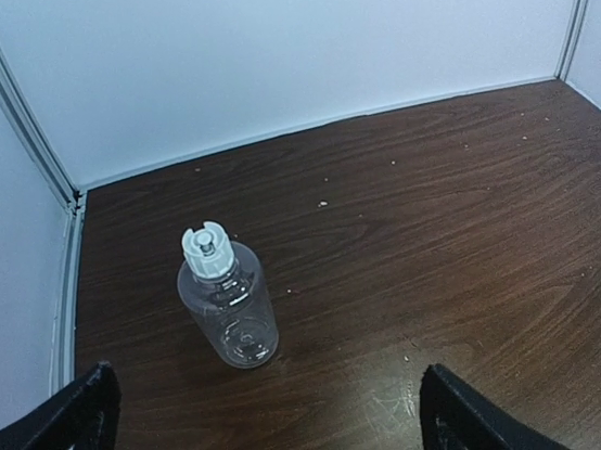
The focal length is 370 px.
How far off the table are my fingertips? 10.5 in.
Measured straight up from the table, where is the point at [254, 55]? 5.5 in.
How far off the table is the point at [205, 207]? 0.0 in.
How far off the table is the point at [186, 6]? 9.5 in.
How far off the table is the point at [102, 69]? 7.3 in.
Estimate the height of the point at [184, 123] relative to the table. 2.1 in.
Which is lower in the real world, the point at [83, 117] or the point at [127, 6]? The point at [83, 117].
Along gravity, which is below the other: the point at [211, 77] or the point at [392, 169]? The point at [392, 169].
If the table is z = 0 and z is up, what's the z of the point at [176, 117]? 2.7 in.
